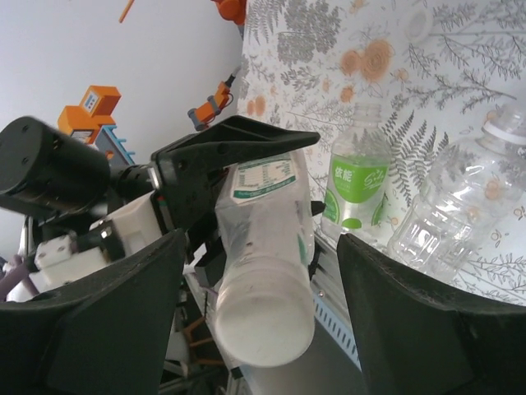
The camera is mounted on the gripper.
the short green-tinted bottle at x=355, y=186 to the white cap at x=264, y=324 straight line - 0.255 metres
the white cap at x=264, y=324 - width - 0.037 metres
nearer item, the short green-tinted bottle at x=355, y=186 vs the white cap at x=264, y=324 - The white cap
